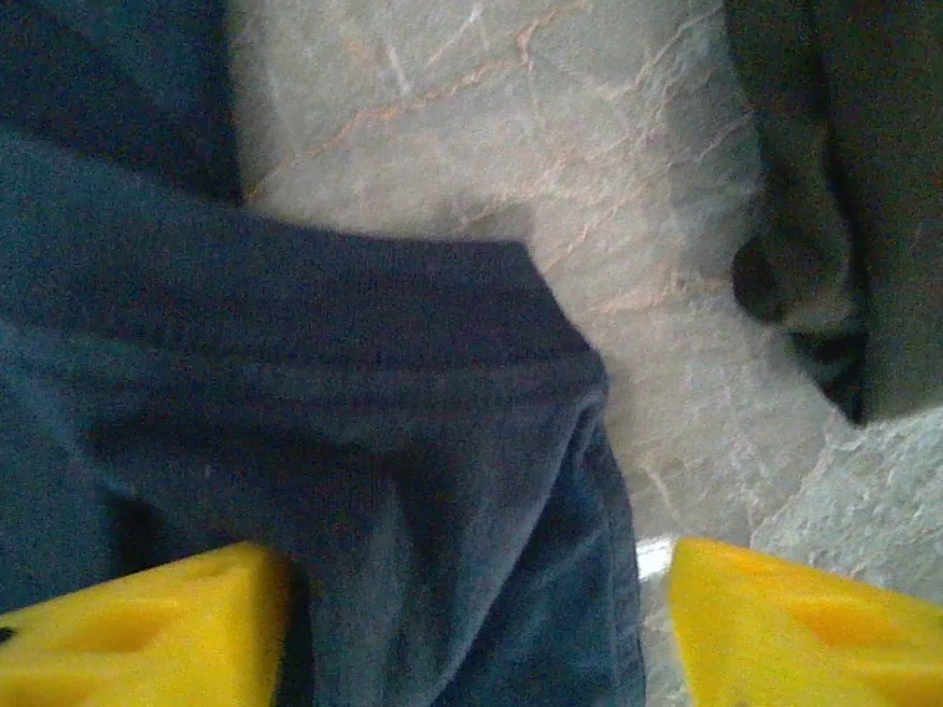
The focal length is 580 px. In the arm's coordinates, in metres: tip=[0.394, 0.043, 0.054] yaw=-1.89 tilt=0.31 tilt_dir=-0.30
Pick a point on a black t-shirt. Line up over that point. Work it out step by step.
Black t-shirt: pixel (840, 221)
Where the gripper would land: (480, 522)
Error right in the picture ≈ 0.060 m
Error up in the picture ≈ 0.056 m
Picture right, in the arm's axes = (cos(yaw), sin(yaw)) = (cos(-1.89), sin(-1.89)) = (-0.314, -0.949)
Picture up, in the arm's axes = (-sin(yaw), cos(yaw)) = (0.949, -0.314)
Move = error right × picture right + error up × picture up = 0.060 × (-0.314, -0.949) + 0.056 × (0.949, -0.314) = (0.034, -0.075) m
New position = tip + move = (0.394, 0.043) + (0.034, -0.075) = (0.428, -0.032) m
Distance to move = √(0.034² + (-0.075)²) = 0.082 m
Lined up already (within 0.02 m)? 0.082 ≥ 0.02, so no
